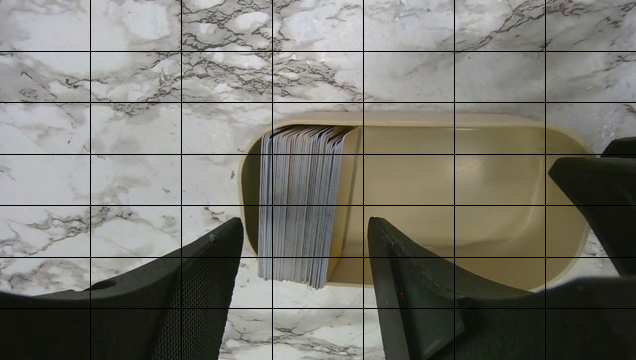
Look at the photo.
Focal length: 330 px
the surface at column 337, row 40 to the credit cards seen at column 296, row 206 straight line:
10 centimeters
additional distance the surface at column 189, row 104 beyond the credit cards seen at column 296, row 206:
5 centimeters
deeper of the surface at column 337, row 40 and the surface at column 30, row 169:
the surface at column 30, row 169
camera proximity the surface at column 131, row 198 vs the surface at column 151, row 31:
the surface at column 151, row 31
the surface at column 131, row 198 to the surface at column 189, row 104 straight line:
9 centimeters
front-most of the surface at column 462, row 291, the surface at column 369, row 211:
the surface at column 462, row 291
